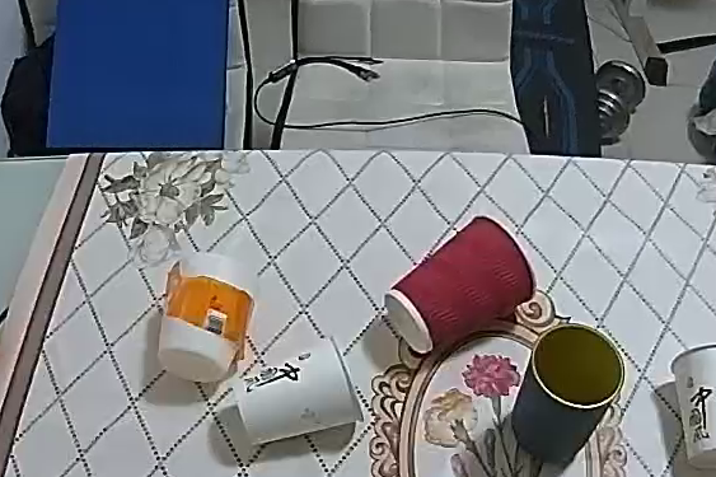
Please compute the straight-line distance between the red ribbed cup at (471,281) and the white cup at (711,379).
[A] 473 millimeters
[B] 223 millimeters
[B] 223 millimeters
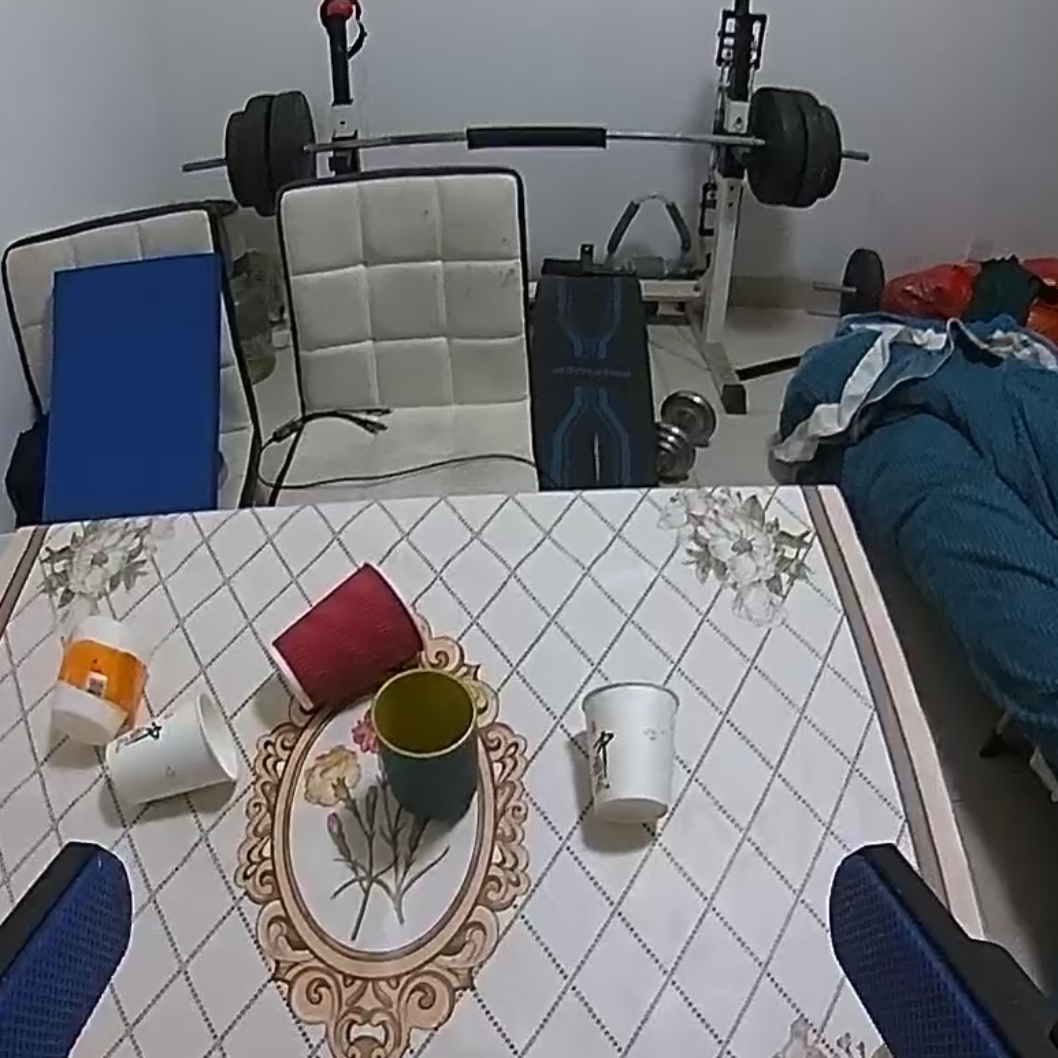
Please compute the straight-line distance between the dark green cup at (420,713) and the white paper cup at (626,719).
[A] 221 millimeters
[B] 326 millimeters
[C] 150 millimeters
[C] 150 millimeters
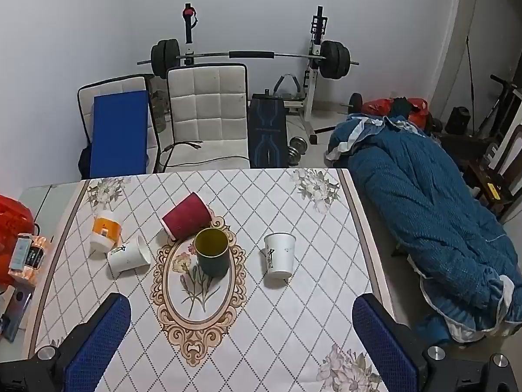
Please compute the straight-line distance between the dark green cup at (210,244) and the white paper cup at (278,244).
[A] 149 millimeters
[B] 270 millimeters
[A] 149 millimeters
